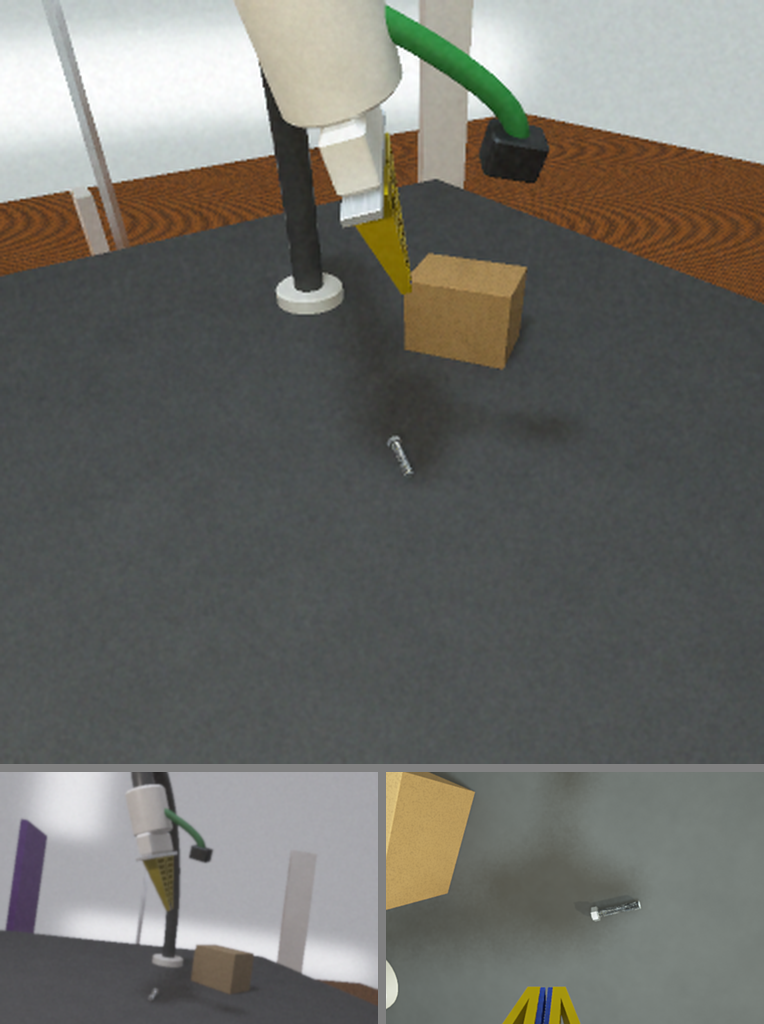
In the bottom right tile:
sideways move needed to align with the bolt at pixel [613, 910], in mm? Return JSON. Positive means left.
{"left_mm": -48}
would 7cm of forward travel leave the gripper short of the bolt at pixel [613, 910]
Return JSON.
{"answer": true}
